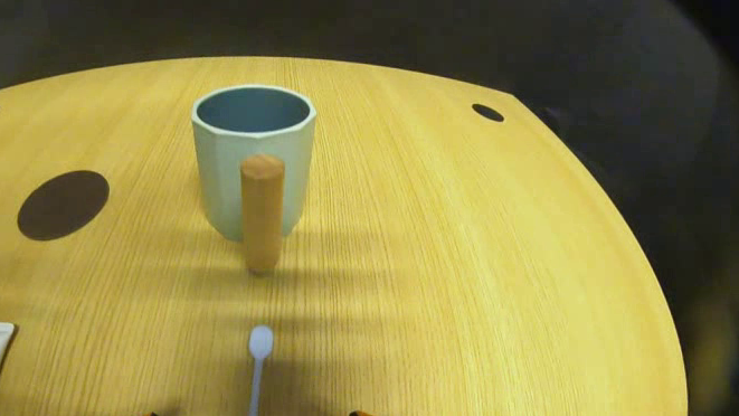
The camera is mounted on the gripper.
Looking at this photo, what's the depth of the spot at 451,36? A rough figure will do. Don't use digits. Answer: fifty-four centimetres
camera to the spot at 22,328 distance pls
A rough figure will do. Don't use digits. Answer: thirteen centimetres
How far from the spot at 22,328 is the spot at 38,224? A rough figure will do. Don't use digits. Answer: eleven centimetres
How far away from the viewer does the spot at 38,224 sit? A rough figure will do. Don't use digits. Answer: twenty centimetres
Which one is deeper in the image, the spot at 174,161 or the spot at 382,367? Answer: the spot at 174,161
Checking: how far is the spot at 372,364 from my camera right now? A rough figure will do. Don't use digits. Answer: nineteen centimetres
